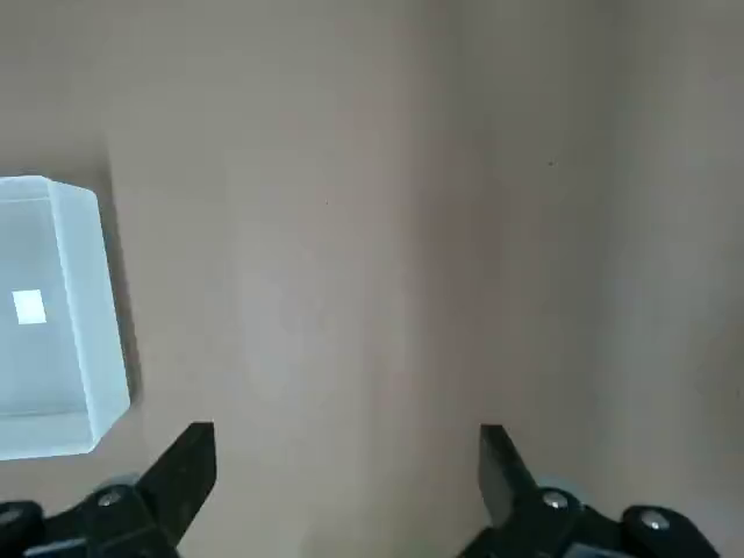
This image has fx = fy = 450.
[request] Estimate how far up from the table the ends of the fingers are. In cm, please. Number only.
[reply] 45.8
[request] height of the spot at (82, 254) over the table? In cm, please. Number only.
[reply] 6.1
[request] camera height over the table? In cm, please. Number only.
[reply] 60.5
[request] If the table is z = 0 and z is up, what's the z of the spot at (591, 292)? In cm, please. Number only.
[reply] 0.0
